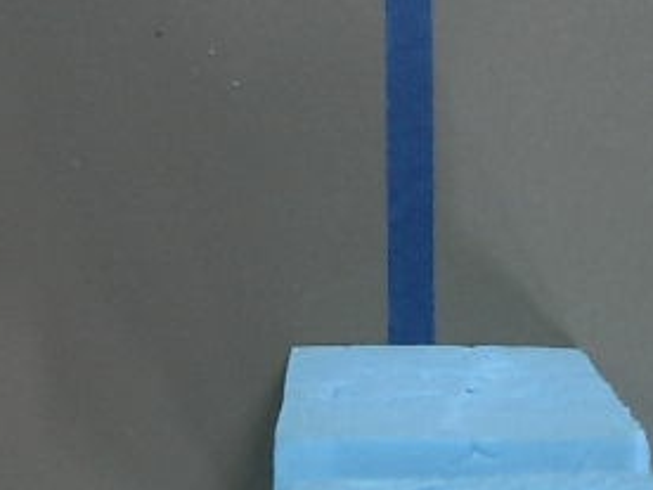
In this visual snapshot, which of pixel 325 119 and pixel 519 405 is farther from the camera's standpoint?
pixel 325 119

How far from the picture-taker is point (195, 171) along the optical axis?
9.10 inches

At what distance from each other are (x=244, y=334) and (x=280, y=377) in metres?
0.01

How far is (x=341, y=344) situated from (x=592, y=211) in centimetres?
6.0

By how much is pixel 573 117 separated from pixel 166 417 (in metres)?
0.11

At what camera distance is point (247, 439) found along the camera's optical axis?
24.0 centimetres

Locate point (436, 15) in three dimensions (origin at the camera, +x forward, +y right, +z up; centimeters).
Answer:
(22.5, 2.3, 4.8)

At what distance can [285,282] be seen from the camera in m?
0.23

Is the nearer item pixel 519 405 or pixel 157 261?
pixel 519 405

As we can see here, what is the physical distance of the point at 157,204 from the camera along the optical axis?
0.763 ft

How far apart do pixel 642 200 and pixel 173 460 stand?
0.11 m

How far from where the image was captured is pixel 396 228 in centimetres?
23.2

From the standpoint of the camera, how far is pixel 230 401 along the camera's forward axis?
0.24m

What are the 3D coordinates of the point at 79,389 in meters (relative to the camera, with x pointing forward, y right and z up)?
(0.239, -0.051, -0.030)

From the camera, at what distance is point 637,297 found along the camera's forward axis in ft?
0.77

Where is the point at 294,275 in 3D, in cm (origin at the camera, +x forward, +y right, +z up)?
(23.4, -0.7, -0.6)

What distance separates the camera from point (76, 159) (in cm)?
23.1

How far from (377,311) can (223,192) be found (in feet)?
0.13

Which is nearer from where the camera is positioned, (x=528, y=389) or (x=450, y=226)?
(x=528, y=389)

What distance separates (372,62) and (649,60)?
0.192ft

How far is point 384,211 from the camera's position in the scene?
0.23m
